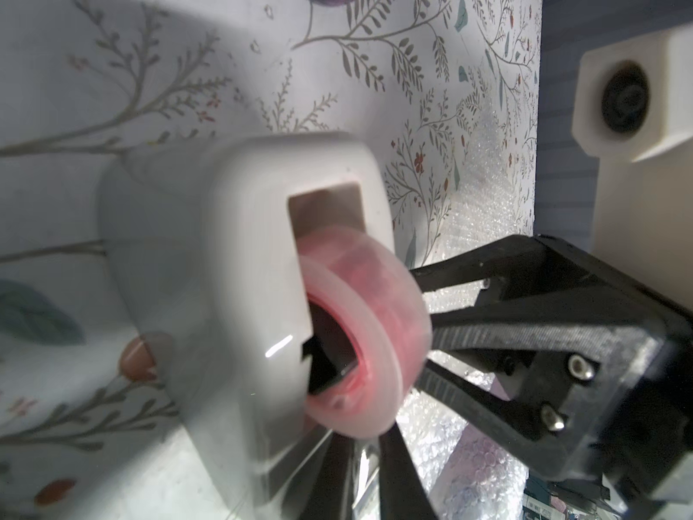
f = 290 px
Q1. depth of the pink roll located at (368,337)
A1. 2 inches

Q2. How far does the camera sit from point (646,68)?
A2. 3 inches

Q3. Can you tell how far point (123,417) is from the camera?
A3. 3 inches

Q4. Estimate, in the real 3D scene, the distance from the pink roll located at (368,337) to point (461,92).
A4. 10 inches

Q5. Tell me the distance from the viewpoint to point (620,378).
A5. 3 inches

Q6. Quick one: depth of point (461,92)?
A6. 9 inches

